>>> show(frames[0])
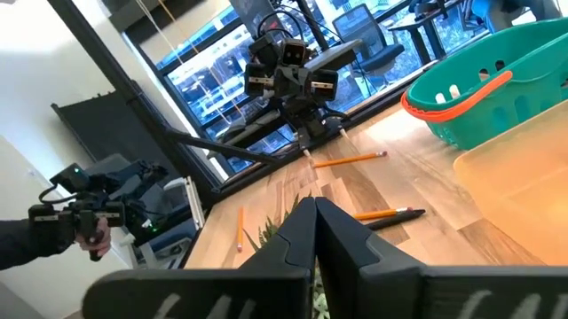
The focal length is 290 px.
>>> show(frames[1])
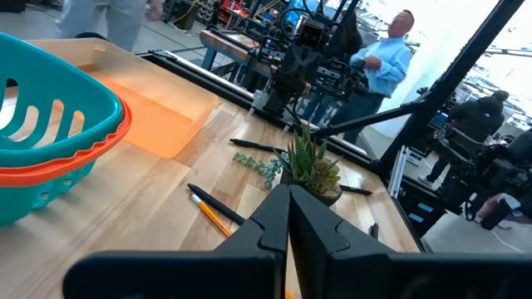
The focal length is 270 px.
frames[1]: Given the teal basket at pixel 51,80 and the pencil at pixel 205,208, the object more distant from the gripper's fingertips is the teal basket.
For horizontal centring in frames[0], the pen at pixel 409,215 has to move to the left.
